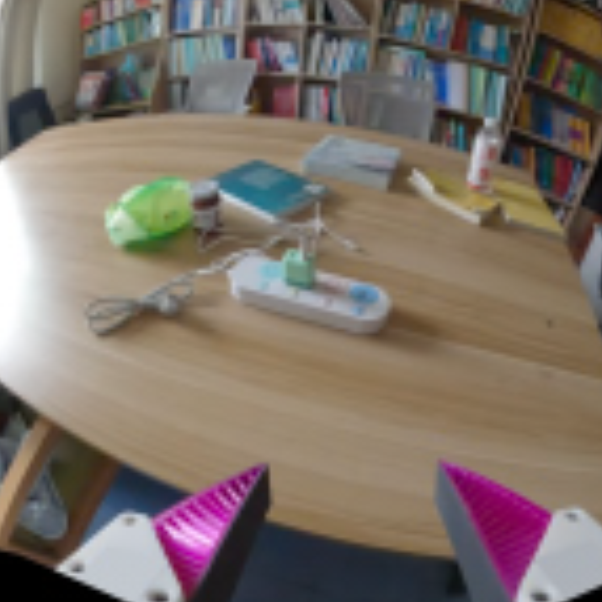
Operator: Where in the image can you see the tabletop?
Robot: (423, 385)
Operator: Quick check: how far is pixel (343, 128) from the power strip near (309, 284) (inches)?
Robot: 35.5 inches.
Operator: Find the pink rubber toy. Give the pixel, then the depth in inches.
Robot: There isn't a pink rubber toy in this view.
